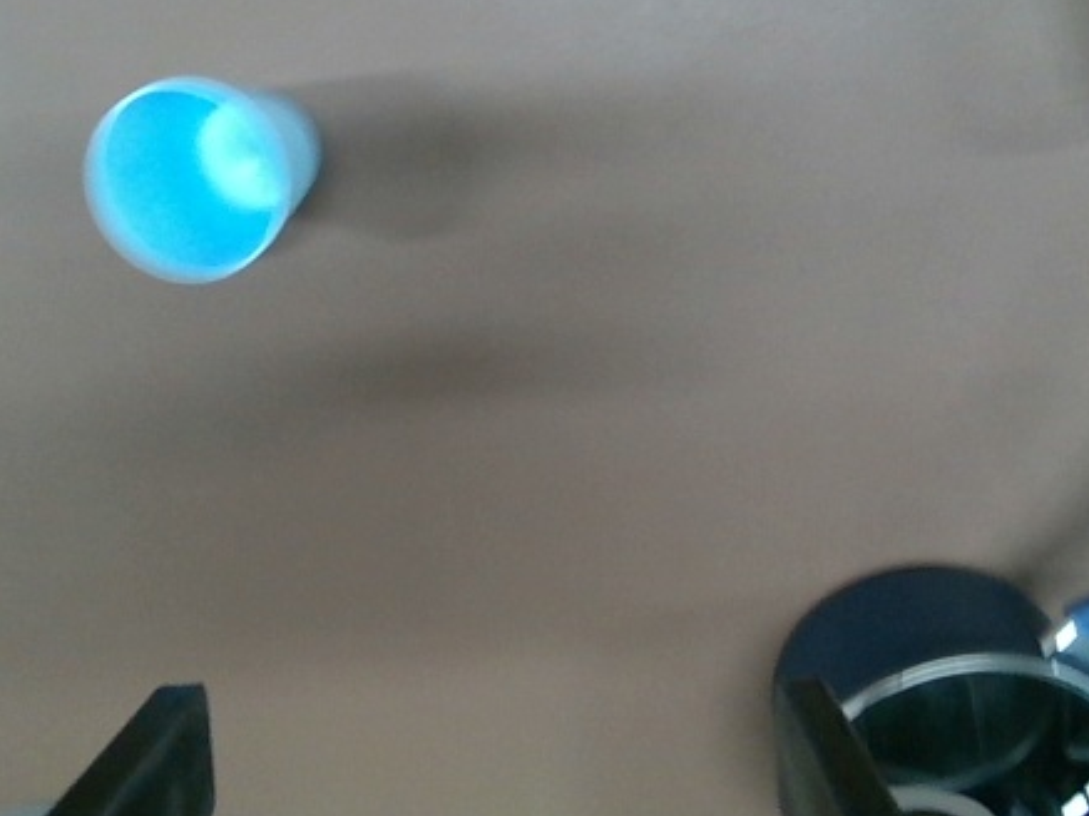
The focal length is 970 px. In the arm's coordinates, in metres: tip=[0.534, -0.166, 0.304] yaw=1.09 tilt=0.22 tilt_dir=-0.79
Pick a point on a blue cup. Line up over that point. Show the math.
Blue cup: pixel (202, 165)
Spot straight below the gripper: (575, 259)
Error right in the picture: about -0.173 m
Error up in the picture: about 0.045 m
Picture right, in the arm's axes = (cos(yaw), sin(yaw)) = (cos(1.09), sin(1.09)) = (0.462, 0.887)
Picture up, in the arm's axes = (-sin(yaw), cos(yaw)) = (-0.887, 0.462)
Move = error right * picture right + error up * picture up = -0.173 * (0.462, 0.887) + 0.045 * (-0.887, 0.462) = (-0.120, -0.133) m
New position = tip + move = (0.534, -0.166) + (-0.120, -0.133) = (0.414, -0.299) m
Length of the move = sqrt((-0.120)^2 + (-0.133)^2) = 0.179 m
Lined up already (within 0.02 m)? 0.179 >= 0.02, so no
